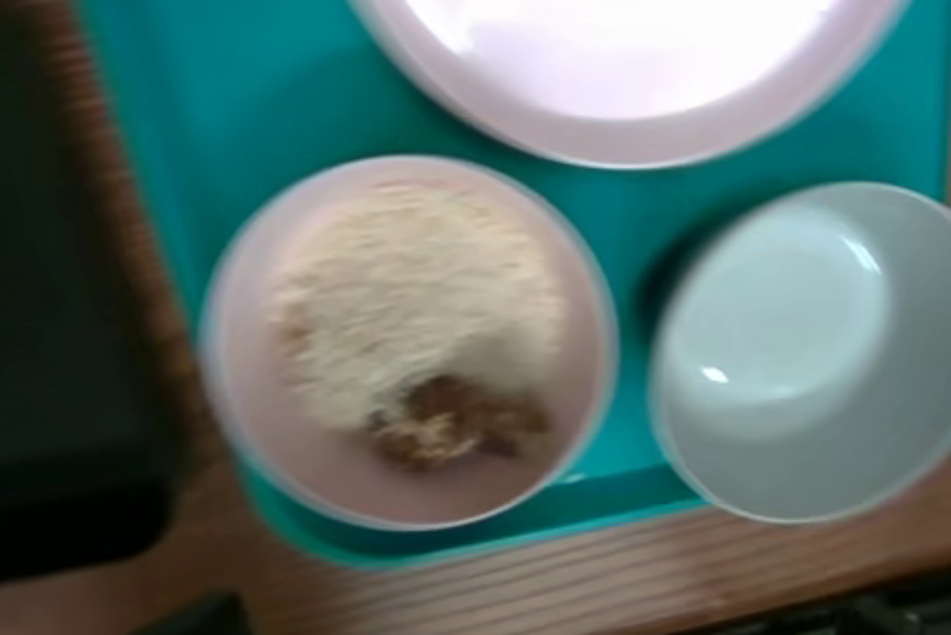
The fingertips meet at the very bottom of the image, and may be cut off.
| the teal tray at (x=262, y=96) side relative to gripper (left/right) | left |
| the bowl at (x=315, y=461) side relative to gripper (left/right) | left |
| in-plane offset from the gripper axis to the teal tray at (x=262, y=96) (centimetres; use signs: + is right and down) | (-9.0, -5.1) |
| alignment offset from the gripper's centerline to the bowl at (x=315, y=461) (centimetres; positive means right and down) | (-7.8, 6.1) |
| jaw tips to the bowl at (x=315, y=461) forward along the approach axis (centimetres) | 13.4 |
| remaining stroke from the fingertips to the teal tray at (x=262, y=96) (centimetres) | 17.2 |
